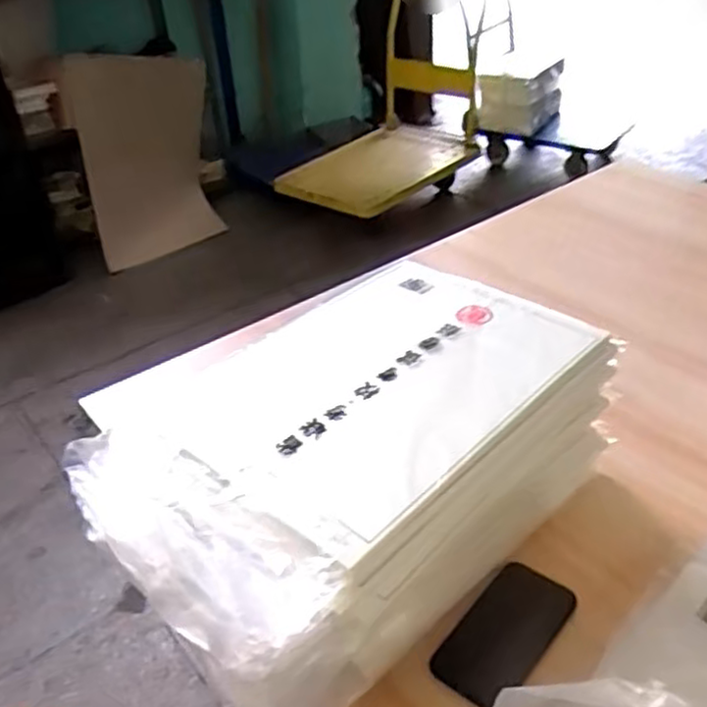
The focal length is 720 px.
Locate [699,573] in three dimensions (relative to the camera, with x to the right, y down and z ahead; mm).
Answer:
(339, 216, 687)

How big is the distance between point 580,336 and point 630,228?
2.091ft

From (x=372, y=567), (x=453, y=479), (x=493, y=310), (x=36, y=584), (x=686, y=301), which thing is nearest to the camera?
(x=372, y=567)

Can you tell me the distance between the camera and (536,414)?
2.120 feet

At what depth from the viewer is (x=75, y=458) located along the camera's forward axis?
0.61 meters

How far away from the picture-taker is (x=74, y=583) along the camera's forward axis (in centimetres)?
173.4

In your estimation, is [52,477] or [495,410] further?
[52,477]

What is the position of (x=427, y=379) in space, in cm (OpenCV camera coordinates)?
(6.9, 2.7, 67.3)

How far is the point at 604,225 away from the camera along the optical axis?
1277 millimetres

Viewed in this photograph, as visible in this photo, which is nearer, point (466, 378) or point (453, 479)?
point (453, 479)

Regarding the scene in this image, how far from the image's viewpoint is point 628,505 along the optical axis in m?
0.75

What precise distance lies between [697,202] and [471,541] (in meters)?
0.95

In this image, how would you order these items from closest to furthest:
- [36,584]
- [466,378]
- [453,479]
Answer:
[453,479] → [466,378] → [36,584]

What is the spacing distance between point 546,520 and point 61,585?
1412 millimetres

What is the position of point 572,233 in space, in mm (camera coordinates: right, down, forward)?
(375, -201, 1251)

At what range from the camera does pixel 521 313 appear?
2.478 feet

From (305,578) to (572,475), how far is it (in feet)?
1.21

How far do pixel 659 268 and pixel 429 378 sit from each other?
649mm

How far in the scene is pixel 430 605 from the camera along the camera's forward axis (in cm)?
63.6

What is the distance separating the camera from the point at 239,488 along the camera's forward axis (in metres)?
0.57

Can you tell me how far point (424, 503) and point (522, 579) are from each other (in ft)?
0.68

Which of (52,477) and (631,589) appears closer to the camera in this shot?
(631,589)

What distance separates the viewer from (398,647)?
0.62 m
